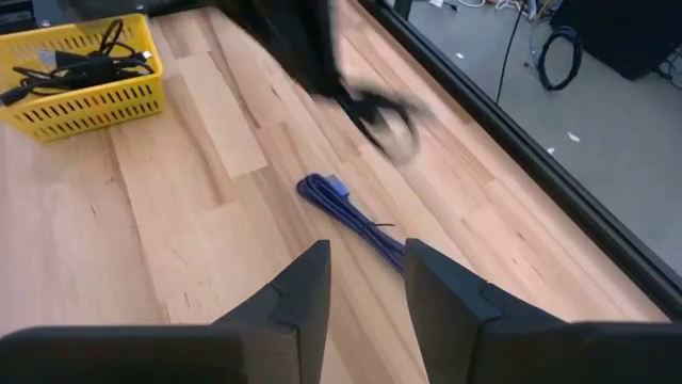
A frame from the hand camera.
Horizontal alignment with the basket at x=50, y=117 requires moving which way, left or right?
Left.
How much does the wrist need to advance for the fingertips to be even with the basket? Answer in cm.
Roughly 23.6 cm.
